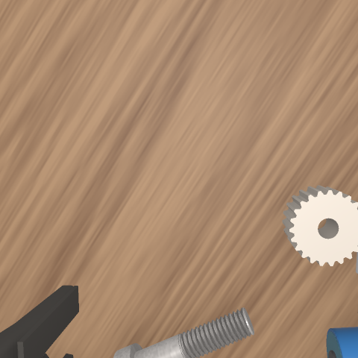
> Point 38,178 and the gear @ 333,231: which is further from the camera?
Point 38,178
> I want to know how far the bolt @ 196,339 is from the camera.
Roughly 5.9 inches
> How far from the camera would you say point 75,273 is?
Roughly 6.6 inches
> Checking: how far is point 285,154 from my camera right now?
Roughly 5.9 inches
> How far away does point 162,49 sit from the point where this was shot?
Roughly 6.0 inches
